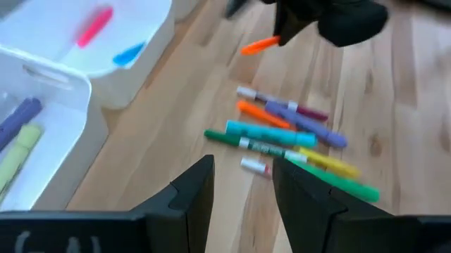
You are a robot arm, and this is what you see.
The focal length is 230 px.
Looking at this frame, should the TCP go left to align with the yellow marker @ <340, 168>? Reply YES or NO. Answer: NO.
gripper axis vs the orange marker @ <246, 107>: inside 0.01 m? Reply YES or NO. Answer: NO.
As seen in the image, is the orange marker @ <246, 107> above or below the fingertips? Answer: Above.
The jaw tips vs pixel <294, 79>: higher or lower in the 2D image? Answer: Lower.
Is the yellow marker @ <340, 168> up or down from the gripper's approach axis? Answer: Down.
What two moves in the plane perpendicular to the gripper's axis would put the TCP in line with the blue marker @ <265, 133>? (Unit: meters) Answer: 0.039 m right; 0.053 m down.
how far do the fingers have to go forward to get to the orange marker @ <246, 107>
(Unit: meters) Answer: 0.215 m.
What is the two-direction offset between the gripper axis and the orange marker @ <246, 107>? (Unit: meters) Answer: 0.017 m right; 0.026 m down.
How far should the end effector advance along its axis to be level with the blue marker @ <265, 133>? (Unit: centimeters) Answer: 18.1 cm.
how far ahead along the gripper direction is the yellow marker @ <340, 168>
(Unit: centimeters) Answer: 16.1 cm.
